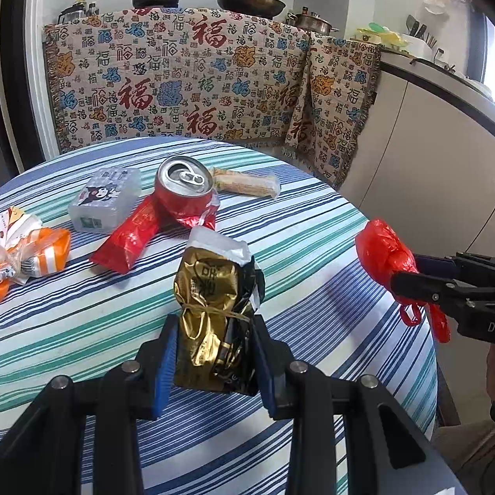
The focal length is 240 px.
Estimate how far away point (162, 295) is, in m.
0.187
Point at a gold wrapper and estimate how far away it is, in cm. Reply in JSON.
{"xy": [212, 361], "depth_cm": 9.8}
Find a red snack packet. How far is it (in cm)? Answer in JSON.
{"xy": [382, 253], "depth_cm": 14.8}
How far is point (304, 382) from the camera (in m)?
0.066
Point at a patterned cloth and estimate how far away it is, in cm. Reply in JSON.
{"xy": [199, 446], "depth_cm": 11.3}
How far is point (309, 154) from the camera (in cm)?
89.3
